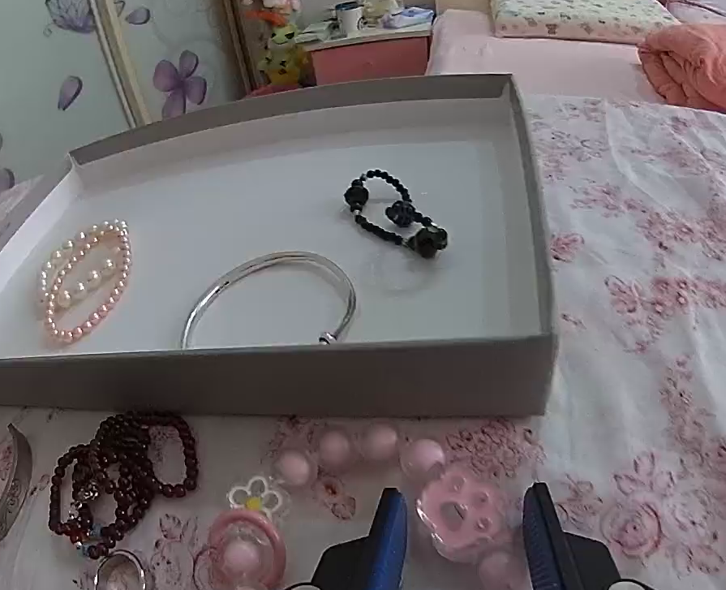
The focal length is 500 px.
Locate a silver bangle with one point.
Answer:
[272, 295]

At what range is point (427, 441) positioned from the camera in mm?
132

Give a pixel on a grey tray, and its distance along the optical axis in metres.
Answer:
[223,385], 0.142 metres

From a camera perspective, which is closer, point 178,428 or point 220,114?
point 178,428

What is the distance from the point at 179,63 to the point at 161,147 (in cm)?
164.3

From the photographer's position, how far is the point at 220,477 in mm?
143

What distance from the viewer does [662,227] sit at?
0.19 m

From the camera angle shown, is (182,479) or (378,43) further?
(378,43)

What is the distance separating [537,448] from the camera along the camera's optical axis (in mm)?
128

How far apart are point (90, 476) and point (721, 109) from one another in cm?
113.8

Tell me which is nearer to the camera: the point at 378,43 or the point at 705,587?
the point at 705,587

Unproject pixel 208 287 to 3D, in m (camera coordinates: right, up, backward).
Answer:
(-0.068, 0.005, -0.213)

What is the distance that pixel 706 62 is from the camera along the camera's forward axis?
75.2 centimetres

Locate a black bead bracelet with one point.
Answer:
[393,214]

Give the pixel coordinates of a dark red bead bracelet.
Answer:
[126,466]

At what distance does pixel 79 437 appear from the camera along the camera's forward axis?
16.8 cm

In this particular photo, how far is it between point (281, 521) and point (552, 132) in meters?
0.25

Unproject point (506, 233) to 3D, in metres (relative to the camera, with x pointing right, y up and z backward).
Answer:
(0.057, 0.026, -0.197)

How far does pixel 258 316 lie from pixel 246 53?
228.6 centimetres

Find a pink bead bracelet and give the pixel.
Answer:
[462, 518]

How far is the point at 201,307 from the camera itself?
0.658ft

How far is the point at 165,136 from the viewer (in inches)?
12.71
